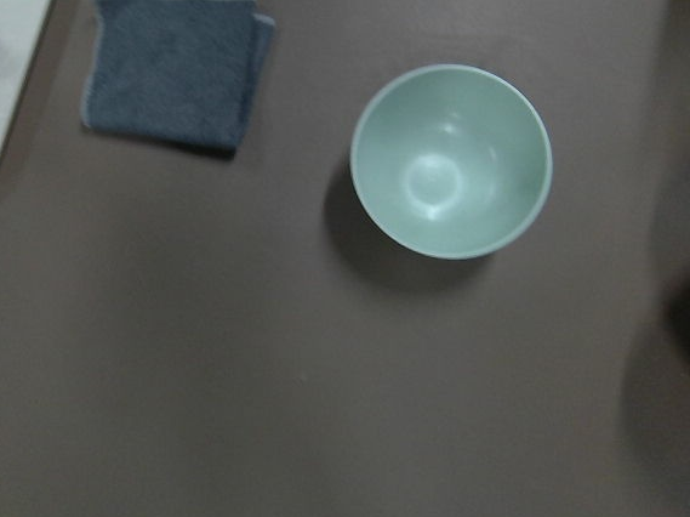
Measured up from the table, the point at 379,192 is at 2.9 cm.
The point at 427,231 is 1.9 cm above the table.
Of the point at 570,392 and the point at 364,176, the point at 570,392 is lower.
